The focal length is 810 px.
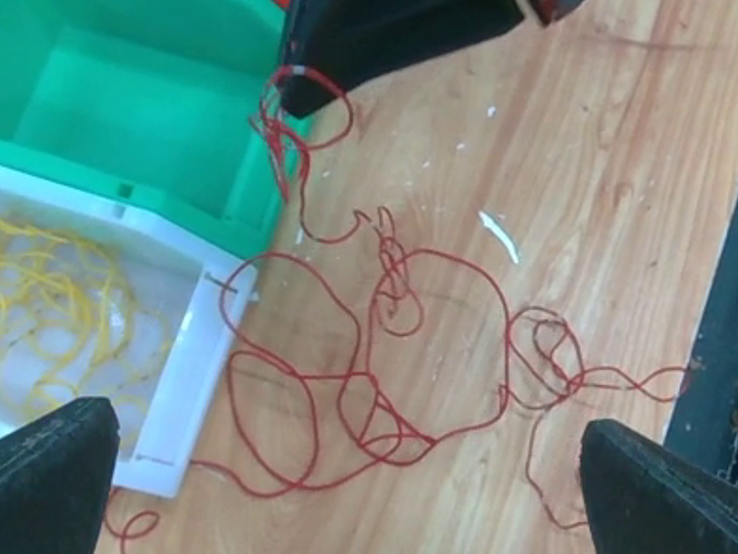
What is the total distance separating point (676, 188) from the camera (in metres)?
0.436

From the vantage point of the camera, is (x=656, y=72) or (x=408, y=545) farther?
(x=656, y=72)

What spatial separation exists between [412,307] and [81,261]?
0.180m

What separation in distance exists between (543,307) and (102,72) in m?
0.282

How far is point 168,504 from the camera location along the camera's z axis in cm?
40.8

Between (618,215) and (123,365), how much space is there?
0.897 feet

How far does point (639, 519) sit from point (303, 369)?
12.35 inches

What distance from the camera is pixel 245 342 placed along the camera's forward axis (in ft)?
1.403

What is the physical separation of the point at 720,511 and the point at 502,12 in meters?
0.185

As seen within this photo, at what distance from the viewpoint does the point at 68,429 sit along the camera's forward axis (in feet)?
0.422

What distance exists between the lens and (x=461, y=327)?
423 mm

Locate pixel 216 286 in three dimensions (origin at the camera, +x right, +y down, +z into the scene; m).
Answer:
(-0.074, 0.005, 0.393)

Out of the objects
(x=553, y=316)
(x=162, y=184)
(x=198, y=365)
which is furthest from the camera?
(x=162, y=184)

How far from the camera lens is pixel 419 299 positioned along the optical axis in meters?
0.428

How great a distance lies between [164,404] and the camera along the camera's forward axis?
1.238ft

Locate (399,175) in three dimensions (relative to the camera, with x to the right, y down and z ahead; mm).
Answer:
(16, -55, 446)

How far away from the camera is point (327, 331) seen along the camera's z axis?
1.399ft

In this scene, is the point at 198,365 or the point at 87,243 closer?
the point at 198,365

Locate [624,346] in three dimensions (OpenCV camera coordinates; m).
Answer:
(0.130, 0.036, 0.415)

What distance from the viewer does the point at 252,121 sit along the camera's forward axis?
453 millimetres

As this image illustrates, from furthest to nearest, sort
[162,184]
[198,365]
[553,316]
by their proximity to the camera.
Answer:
[162,184] → [553,316] → [198,365]

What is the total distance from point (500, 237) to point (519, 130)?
62mm

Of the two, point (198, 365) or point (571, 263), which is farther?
point (571, 263)
